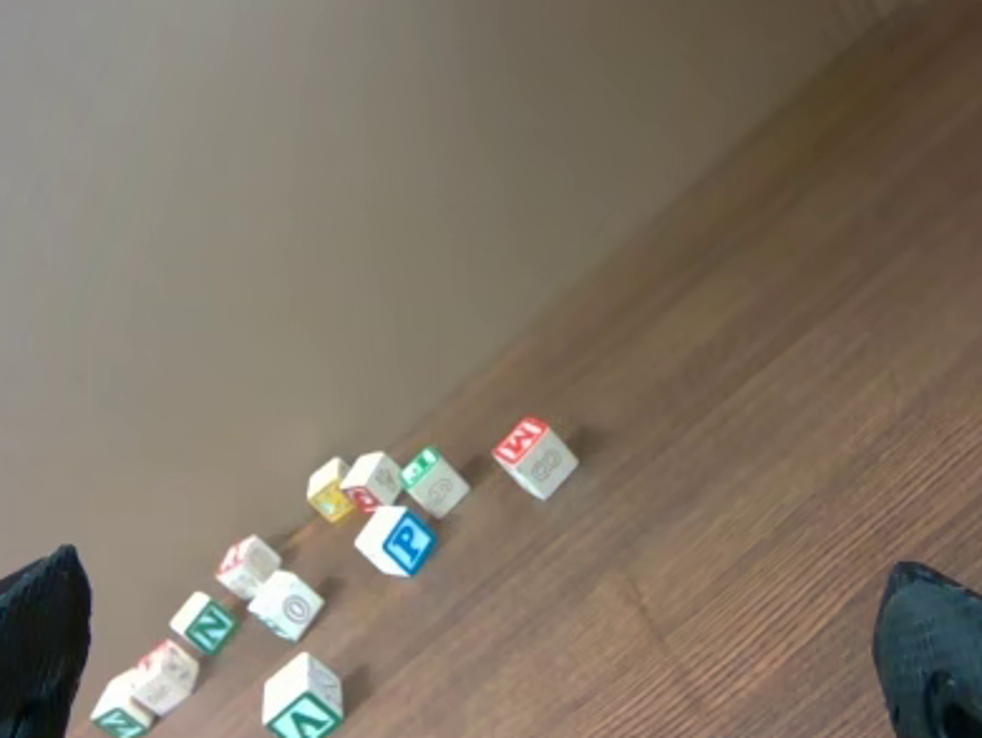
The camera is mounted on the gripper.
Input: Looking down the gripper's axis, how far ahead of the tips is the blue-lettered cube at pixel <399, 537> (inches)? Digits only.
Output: 12.2
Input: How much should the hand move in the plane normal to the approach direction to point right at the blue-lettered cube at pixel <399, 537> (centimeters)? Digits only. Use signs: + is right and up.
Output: -5.2, -25.8
